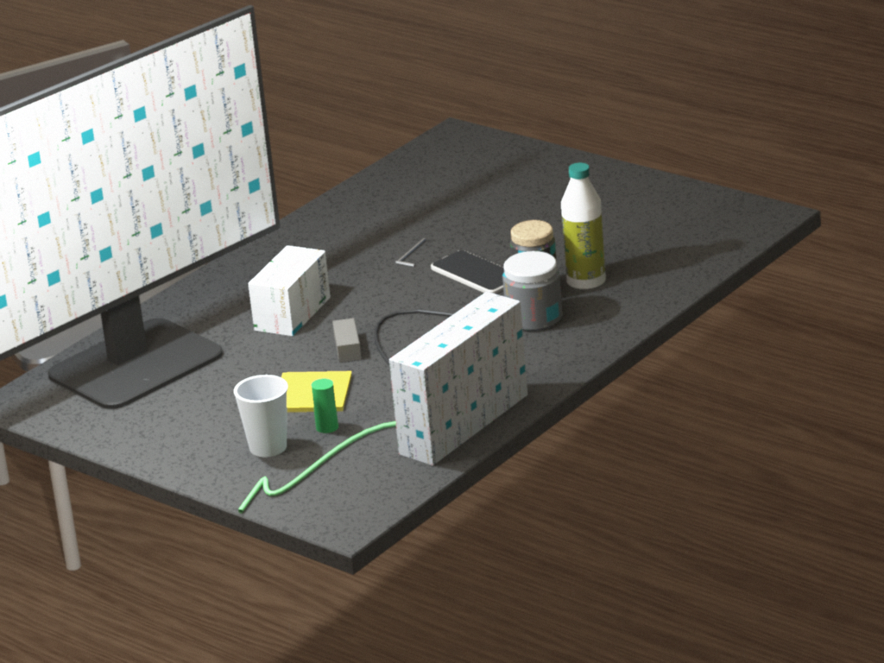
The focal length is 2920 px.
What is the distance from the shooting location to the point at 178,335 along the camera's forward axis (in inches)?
170.89

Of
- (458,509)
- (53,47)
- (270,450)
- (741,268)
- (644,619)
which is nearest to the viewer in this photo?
(270,450)

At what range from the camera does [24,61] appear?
306.72 inches

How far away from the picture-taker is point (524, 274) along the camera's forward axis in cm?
423.9

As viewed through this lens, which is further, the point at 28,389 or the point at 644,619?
the point at 644,619

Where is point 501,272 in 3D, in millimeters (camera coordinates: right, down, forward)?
(90, -90, 4438)

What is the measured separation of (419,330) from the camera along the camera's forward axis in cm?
431.5

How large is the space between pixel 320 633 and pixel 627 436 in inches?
33.80

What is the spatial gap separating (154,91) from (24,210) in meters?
0.263

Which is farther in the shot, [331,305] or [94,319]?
[94,319]

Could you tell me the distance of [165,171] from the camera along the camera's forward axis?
4209mm

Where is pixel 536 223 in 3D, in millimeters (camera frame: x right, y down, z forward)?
(141, -162, 4351)

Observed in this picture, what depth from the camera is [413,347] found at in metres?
3.956

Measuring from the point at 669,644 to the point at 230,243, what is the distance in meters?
1.309

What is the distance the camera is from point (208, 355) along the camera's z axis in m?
4.279

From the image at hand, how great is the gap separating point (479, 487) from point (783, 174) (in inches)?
58.42

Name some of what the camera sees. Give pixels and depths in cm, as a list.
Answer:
- box (458, 377): 397.1 cm

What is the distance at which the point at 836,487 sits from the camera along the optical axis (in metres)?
5.602
